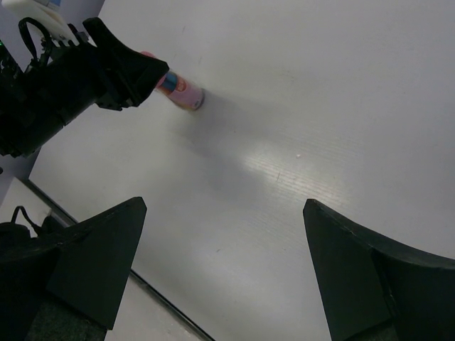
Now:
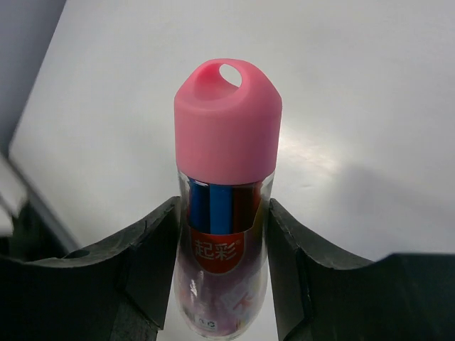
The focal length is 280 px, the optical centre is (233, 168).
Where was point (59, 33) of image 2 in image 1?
hidden
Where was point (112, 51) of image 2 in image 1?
hidden
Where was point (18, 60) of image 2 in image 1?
hidden
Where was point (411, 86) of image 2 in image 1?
[367, 72]
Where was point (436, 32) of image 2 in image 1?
[377, 36]
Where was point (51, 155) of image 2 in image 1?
[73, 170]
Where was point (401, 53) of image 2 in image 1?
[356, 52]
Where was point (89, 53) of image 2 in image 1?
hidden
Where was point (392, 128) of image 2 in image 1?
[357, 103]
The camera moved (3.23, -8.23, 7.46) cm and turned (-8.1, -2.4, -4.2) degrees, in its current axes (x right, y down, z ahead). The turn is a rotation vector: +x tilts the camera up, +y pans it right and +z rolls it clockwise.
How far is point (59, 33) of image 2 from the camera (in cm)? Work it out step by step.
In image 1: hidden, so can't triangulate
Depth by eye: about 56.6 cm
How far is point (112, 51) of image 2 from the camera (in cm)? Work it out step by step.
In image 1: hidden, so can't triangulate
Depth by eye: about 47.3 cm
